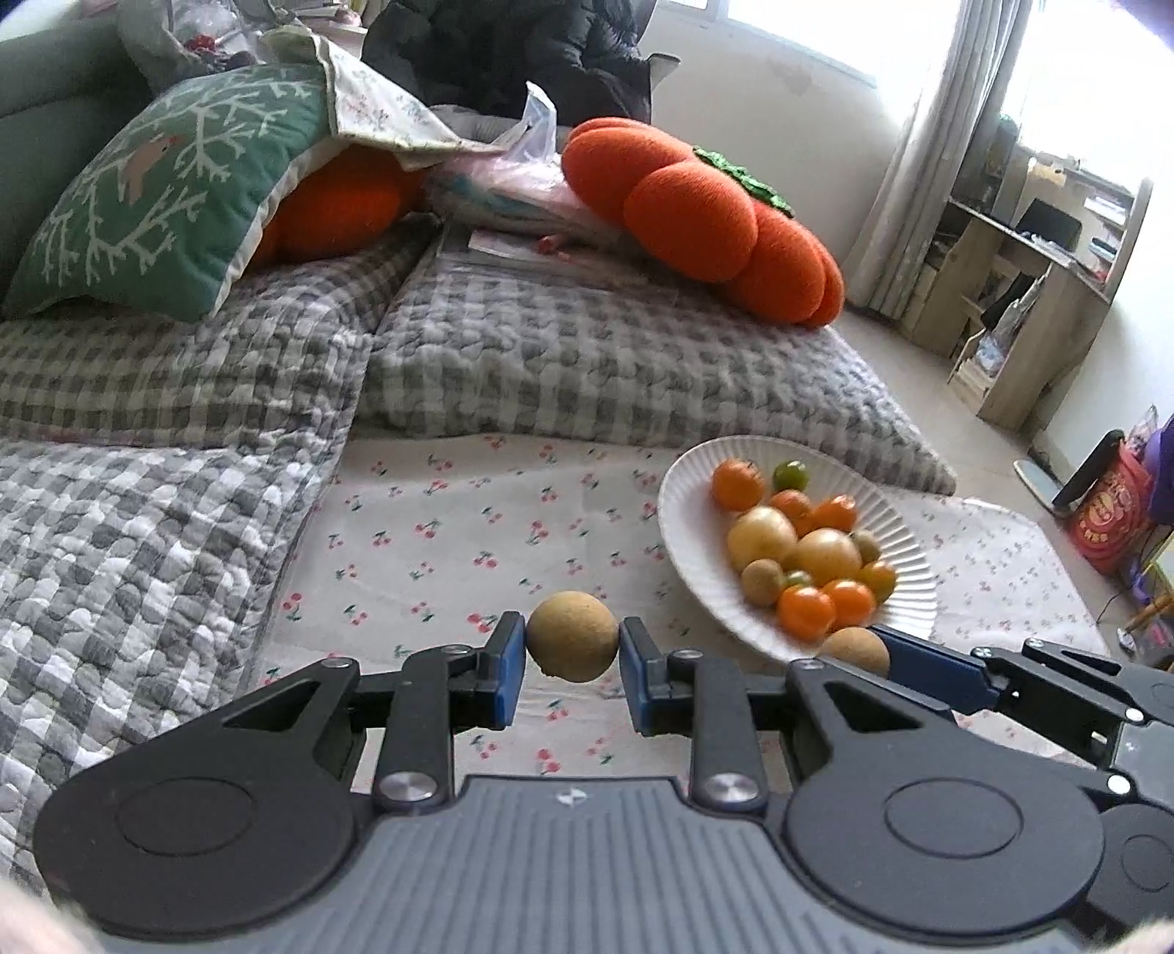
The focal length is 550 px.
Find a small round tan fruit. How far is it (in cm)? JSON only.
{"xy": [572, 634], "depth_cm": 14.4}
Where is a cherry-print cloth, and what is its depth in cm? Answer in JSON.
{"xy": [422, 541], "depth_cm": 33.9}
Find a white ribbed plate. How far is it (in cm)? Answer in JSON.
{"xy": [695, 528], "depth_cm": 35.2}
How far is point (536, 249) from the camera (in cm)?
53.6
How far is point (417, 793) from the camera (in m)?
0.06
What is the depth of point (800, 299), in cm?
49.9
